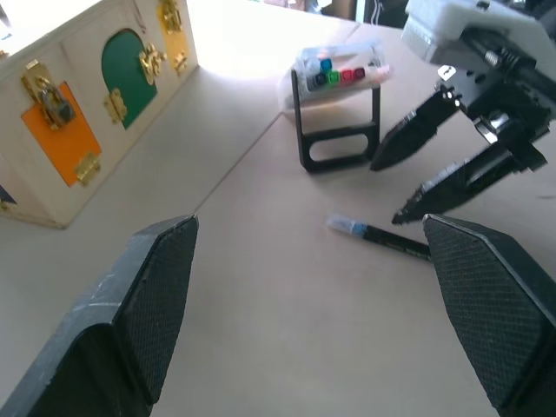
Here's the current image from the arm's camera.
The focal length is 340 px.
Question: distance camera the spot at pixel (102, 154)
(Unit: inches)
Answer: It's 11.6 inches away.

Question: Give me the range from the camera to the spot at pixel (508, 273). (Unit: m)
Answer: 0.065 meters.

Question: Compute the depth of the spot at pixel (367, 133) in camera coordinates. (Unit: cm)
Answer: Close to 30.5 centimeters.

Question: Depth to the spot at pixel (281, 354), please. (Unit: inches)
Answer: Estimated at 8.2 inches.

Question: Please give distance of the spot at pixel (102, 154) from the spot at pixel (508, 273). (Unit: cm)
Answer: Estimated: 30.7 centimeters.

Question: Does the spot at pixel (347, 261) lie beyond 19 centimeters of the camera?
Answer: Yes.

